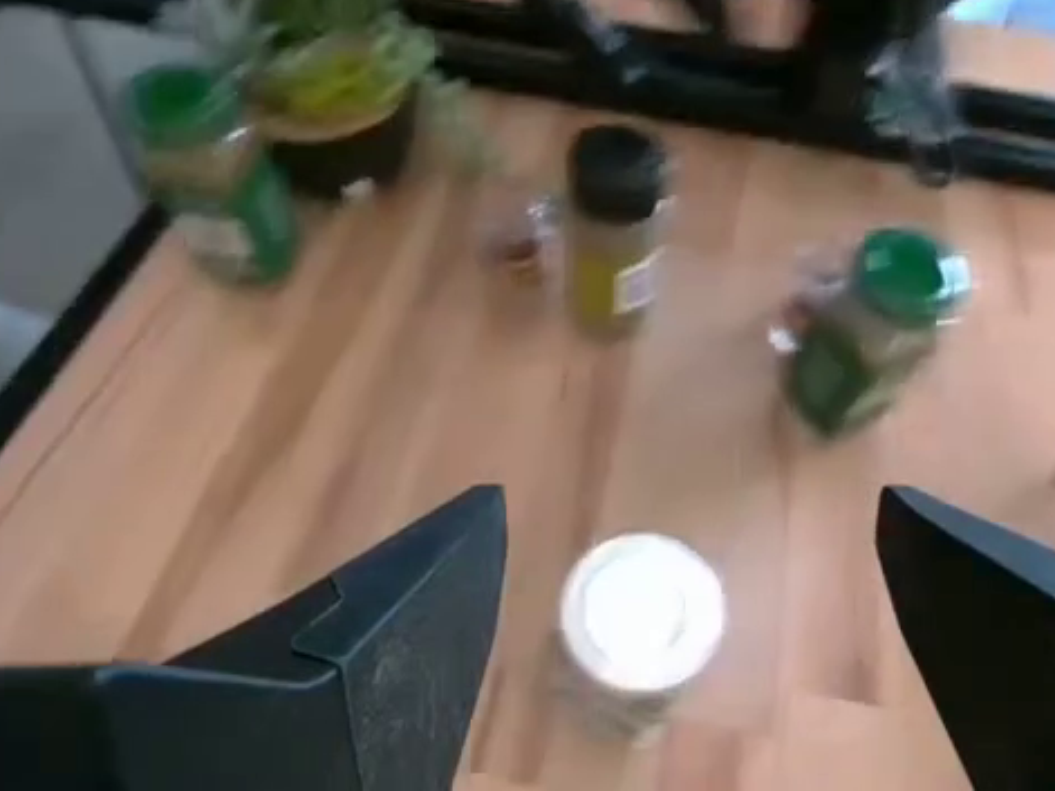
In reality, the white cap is forty-six millimetres wide.
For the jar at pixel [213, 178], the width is fifty-two millimetres.
